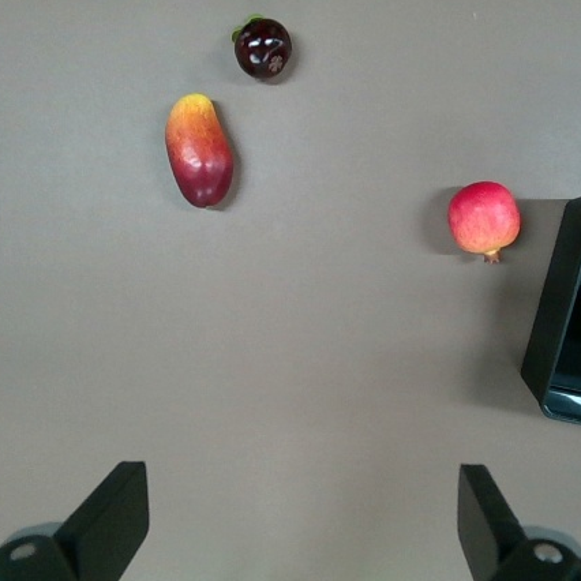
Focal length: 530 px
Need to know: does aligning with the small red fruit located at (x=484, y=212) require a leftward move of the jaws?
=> No
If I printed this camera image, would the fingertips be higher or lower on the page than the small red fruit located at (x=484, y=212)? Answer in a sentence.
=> In the camera image, the fingertips appear lower than the small red fruit located at (x=484, y=212).
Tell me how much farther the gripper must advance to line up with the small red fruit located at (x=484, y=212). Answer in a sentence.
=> The small red fruit located at (x=484, y=212) lies ahead of the gripper tips, along the gripper axis, by 39 centimeters.
